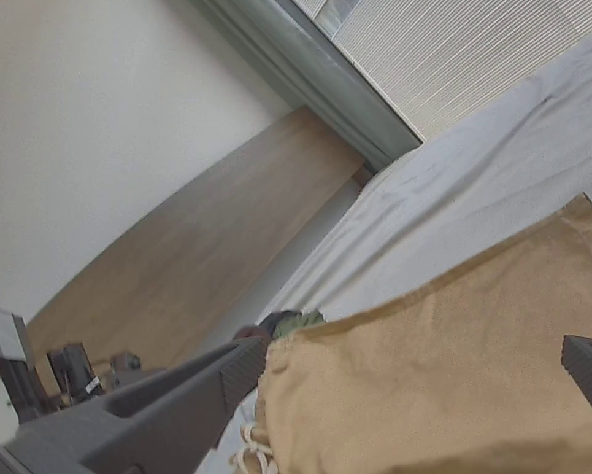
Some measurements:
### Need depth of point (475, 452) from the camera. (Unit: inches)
~5.4 inches

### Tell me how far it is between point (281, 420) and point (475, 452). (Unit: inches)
~9.4 inches

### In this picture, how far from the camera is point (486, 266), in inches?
~11.1 inches

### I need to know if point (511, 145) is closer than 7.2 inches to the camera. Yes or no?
No

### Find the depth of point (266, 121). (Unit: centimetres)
~136.5 centimetres

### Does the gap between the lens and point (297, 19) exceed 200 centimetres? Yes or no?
No

